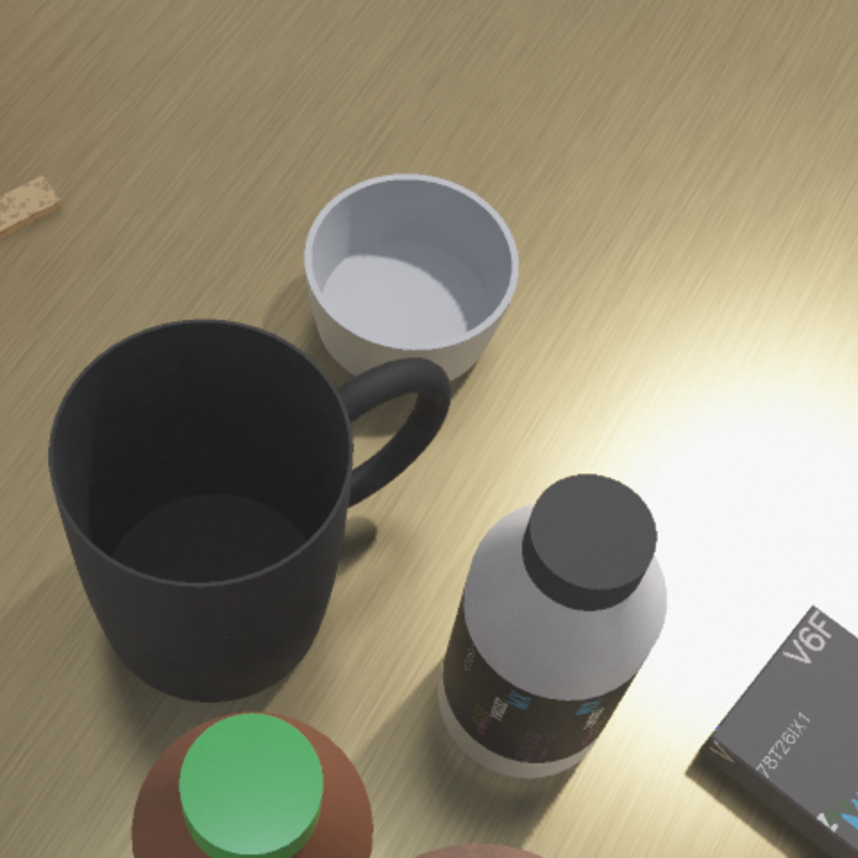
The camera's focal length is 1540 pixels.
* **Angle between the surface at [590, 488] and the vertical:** 90°
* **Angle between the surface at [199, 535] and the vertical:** 90°
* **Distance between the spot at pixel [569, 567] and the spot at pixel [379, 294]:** 190mm
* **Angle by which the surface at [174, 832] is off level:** 58°
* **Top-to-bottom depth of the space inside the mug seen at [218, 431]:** 93mm
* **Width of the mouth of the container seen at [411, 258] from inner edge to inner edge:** 65mm
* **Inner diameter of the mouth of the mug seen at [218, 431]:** 75mm
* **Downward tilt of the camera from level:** 60°
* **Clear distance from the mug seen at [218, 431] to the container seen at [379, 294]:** 27mm
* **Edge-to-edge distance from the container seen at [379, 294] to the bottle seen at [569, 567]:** 79mm
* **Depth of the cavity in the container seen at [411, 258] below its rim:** 29mm
